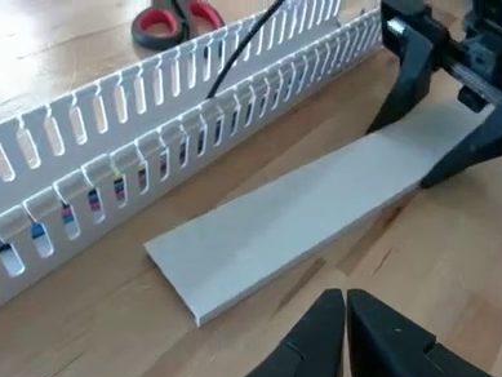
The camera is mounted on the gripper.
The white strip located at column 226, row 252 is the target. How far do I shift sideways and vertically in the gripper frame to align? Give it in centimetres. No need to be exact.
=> Left 5 cm and down 3 cm.
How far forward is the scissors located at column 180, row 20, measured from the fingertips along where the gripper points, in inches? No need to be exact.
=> Around 11 in.
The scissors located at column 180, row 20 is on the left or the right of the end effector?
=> Left.
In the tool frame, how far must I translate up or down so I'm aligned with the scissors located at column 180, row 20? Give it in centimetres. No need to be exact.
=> Up 11 cm.
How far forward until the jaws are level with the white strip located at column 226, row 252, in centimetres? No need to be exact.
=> Around 12 cm.
